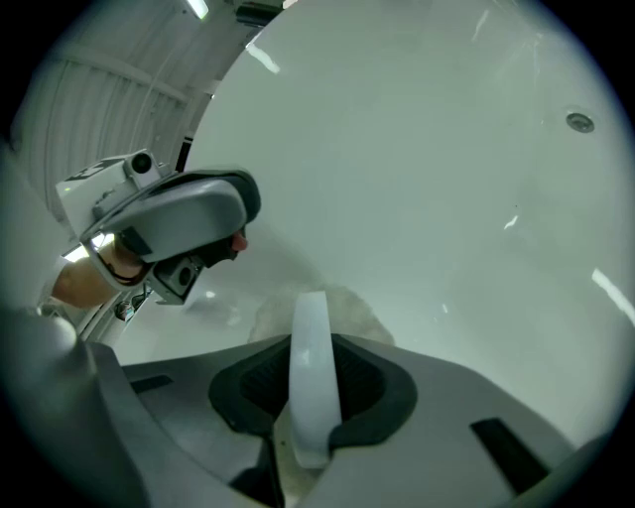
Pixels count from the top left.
<question>Depth reading at the spot at pixel [201, 253]?
A) 2.7 in B) 5.5 in</question>
<answer>B</answer>
<question>Next: depth of the spot at pixel [224, 254] minus depth of the spot at pixel [222, 221].
A) 0.5 in B) 2.7 in C) 0.8 in D) 1.5 in</question>
<answer>B</answer>
<question>Need to know the nearer one: the spot at pixel [228, 220] or the spot at pixel [177, 291].
A) the spot at pixel [228, 220] B) the spot at pixel [177, 291]</question>
<answer>A</answer>
<question>distance from the spot at pixel [222, 221] to the spot at pixel [224, 254]?
A) 3.3 in B) 1.9 in C) 5.5 in D) 1.1 in</question>
<answer>A</answer>
<question>How much distance separates the camera from the spot at pixel [239, 236]?
A) 5.4 in B) 19.7 in C) 10.3 in</question>
<answer>A</answer>
<question>Could you work out the distance between the spot at pixel [228, 220] and the spot at pixel [239, 236]?
A) 5.0 in B) 9.9 in C) 2.5 in D) 19.5 in</question>
<answer>C</answer>
